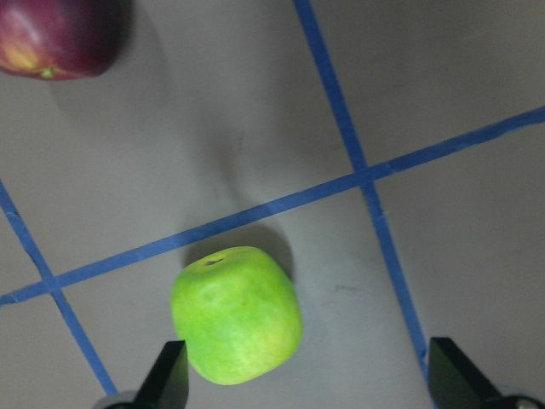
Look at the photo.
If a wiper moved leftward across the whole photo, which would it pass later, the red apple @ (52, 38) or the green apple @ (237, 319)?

The red apple

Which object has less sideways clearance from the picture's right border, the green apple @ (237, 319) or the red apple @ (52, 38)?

The green apple

